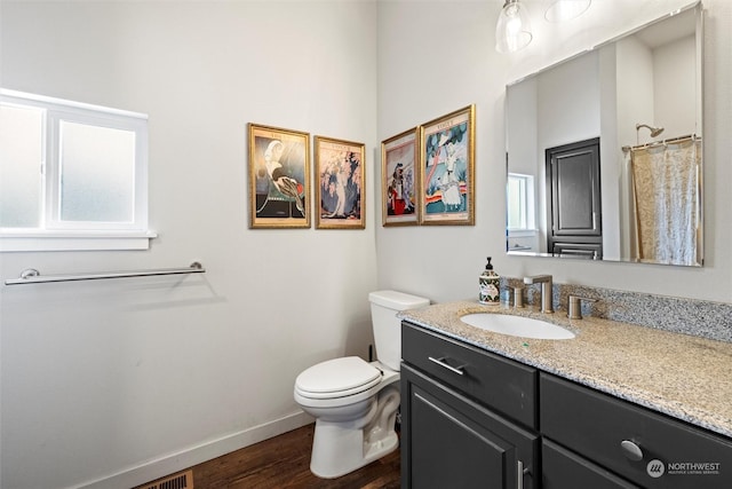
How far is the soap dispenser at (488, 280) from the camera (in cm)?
139.3
